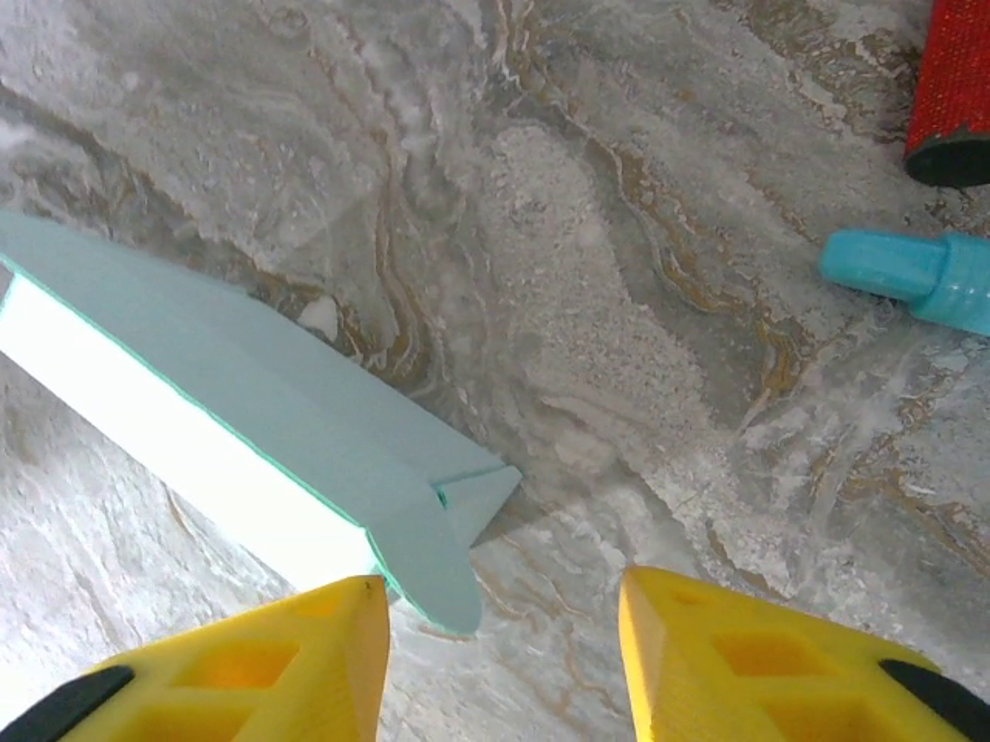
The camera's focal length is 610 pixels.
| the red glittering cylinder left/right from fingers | 0.162 m right |
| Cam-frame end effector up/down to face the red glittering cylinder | up |
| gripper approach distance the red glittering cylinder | 0.158 m |
